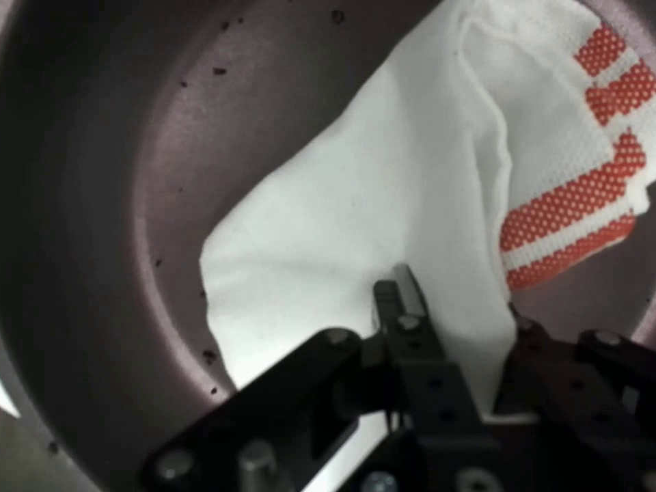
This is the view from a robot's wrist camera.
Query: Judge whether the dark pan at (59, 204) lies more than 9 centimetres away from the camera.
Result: Yep.
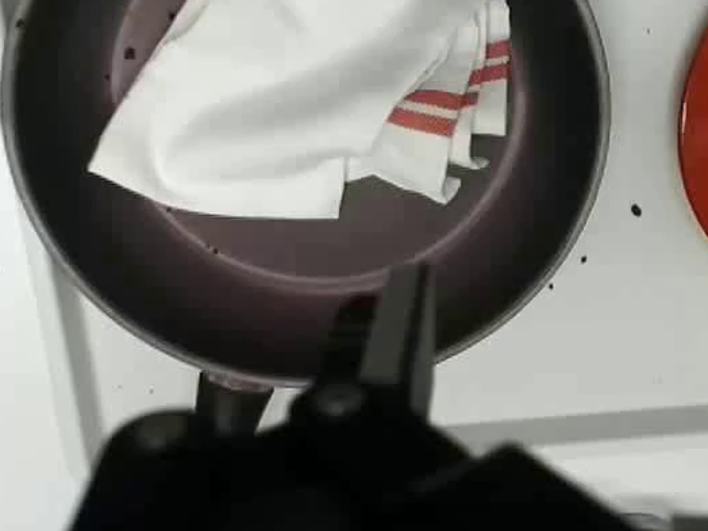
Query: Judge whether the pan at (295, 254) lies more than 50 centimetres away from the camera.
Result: Yep.
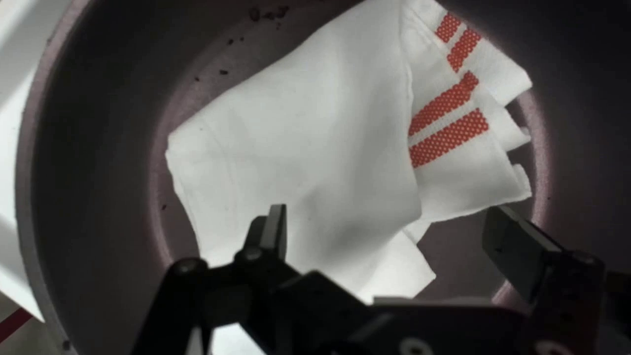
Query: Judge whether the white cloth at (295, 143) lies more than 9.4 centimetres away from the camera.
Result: Yep.
